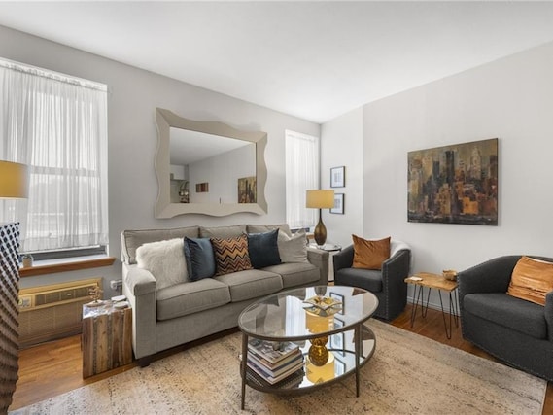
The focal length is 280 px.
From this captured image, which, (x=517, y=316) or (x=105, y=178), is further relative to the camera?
(x=105, y=178)

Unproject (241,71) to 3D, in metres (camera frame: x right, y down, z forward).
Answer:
(-0.37, -1.47, 3.07)

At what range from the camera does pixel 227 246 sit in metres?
2.98

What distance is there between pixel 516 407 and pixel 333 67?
10.1ft

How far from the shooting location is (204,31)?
2380 mm

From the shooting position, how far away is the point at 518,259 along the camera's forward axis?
2480 millimetres

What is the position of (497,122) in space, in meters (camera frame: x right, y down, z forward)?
(2.21, -0.85, 2.74)

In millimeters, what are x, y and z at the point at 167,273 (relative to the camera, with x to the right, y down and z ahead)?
(-954, 582, 2532)

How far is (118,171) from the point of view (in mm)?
2933

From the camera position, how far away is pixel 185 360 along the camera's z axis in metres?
2.26

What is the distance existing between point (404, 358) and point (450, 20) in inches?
105

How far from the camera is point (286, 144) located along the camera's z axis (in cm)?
445

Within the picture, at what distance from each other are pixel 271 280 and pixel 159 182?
1637 mm

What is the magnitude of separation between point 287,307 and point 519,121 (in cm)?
276

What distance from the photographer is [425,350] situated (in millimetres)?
2293

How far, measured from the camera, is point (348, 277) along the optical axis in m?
3.17

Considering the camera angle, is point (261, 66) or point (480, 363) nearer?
point (480, 363)

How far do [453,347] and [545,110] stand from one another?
7.39 ft

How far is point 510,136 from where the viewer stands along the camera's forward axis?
2.65 metres

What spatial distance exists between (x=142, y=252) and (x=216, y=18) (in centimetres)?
202

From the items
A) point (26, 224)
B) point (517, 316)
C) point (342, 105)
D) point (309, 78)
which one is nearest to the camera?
point (517, 316)

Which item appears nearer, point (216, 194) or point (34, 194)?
point (34, 194)

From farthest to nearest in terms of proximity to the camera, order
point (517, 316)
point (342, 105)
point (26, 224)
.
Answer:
point (342, 105)
point (26, 224)
point (517, 316)
